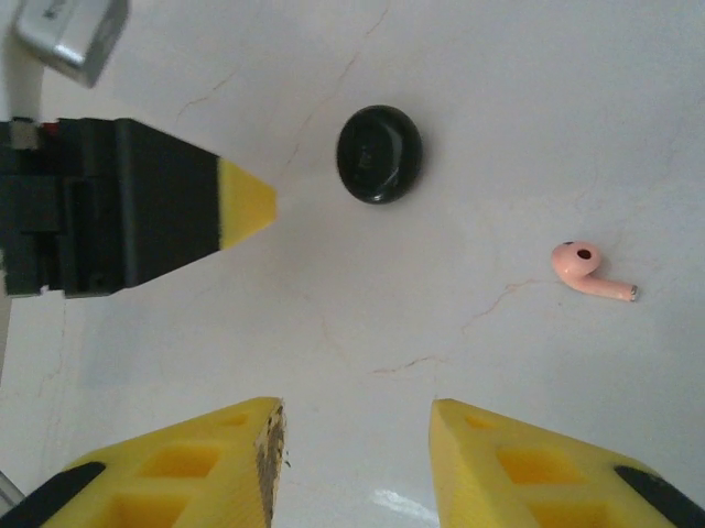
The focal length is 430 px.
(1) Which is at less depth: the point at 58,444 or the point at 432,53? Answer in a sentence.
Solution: The point at 432,53 sits closer.
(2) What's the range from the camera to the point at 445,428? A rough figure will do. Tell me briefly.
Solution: Estimated at 8 centimeters.
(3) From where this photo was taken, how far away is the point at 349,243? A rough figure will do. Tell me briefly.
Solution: Approximately 25 centimeters.
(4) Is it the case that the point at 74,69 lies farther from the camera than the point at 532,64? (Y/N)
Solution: N.
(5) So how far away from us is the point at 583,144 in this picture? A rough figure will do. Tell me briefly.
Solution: Approximately 18 centimeters.
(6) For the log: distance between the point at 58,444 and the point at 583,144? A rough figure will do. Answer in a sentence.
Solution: It's about 55 centimeters.
